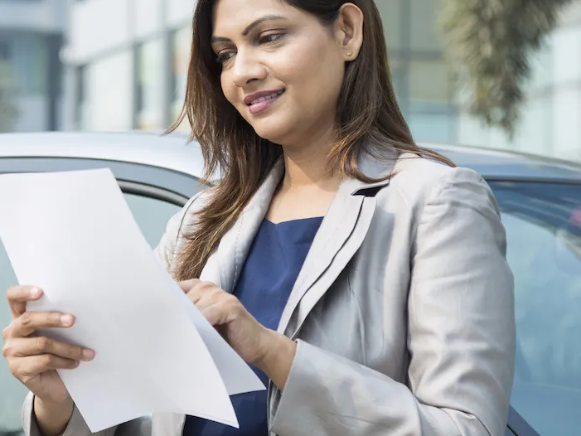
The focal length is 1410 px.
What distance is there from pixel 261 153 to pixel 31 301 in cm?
53

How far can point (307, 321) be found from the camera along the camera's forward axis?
1787 mm

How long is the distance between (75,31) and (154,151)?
38711 mm

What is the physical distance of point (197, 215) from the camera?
2.11 metres

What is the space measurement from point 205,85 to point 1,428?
0.87 metres

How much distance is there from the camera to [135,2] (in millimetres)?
36887

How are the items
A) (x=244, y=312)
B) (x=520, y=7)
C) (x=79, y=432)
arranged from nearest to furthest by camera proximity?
(x=244, y=312), (x=79, y=432), (x=520, y=7)

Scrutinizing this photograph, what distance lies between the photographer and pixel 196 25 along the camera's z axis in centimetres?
204

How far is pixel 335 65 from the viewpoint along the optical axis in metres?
1.95

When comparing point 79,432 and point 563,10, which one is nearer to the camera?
point 79,432

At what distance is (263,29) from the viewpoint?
1.92 metres

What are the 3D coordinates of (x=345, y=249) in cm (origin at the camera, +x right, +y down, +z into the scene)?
(7, 4, 179)

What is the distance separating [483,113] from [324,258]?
13198 mm

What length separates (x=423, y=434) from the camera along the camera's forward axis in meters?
1.65

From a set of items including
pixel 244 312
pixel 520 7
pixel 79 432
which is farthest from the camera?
pixel 520 7

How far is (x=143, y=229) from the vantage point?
8.25ft

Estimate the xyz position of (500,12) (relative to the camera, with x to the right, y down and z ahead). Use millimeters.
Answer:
(2149, -2115, 14505)

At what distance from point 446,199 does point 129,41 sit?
36008 mm

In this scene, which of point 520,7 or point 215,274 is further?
point 520,7

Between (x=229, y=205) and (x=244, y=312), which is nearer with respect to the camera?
(x=244, y=312)

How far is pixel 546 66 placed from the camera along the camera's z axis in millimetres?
24679

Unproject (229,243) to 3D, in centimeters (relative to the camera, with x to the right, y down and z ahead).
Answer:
(-9, 4, 197)

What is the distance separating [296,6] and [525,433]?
2.41ft
